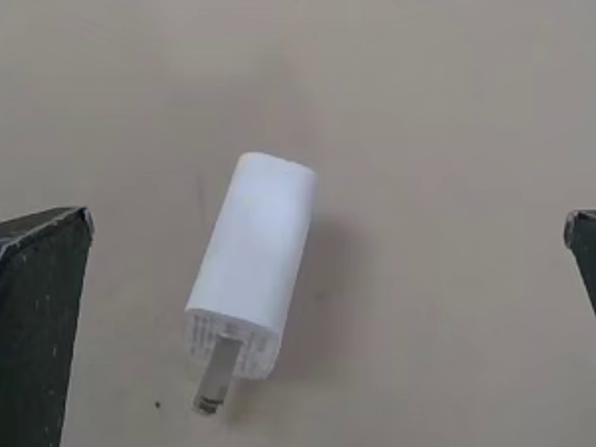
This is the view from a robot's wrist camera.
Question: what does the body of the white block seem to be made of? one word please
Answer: plastic

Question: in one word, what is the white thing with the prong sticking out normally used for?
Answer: charging

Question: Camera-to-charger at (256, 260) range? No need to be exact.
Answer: 6 in

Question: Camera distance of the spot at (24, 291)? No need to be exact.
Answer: 3 in

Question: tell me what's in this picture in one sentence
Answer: a white plug-in charger is lying on a plain beige surface, with dark gripper fingers at the left and right edges.

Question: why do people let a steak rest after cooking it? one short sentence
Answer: resting helps the meat hold on to its juices when you cut it.

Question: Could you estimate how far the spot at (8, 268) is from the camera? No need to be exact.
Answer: 3 in

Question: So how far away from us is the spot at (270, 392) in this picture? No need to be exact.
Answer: 7 in

